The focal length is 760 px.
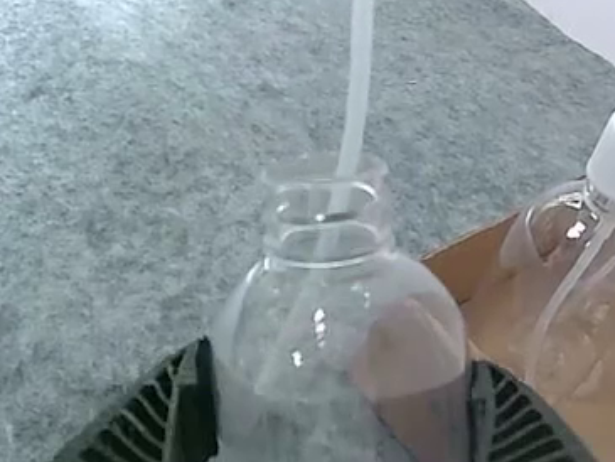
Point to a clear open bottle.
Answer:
(339, 390)

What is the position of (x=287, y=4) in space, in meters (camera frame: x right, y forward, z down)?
(-0.011, 0.433, -0.130)

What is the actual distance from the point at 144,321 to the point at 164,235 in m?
0.041

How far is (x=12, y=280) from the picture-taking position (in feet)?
0.867

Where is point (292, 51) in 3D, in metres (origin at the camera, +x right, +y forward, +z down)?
(-0.008, 0.401, -0.095)

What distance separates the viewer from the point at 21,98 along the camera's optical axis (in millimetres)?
330

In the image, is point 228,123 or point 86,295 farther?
point 228,123

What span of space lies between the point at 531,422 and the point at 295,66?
308mm

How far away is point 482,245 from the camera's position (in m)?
0.271

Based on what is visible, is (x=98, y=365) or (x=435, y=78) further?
(x=435, y=78)

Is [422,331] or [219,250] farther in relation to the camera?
[219,250]

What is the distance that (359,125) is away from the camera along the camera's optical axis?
350 millimetres

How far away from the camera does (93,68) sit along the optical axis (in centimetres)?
35.4

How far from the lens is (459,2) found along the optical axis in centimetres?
48.6

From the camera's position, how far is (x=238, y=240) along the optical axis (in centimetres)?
29.7

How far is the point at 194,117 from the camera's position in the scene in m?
0.344

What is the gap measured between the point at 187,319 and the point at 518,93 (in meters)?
0.248

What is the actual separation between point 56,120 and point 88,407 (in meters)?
0.138
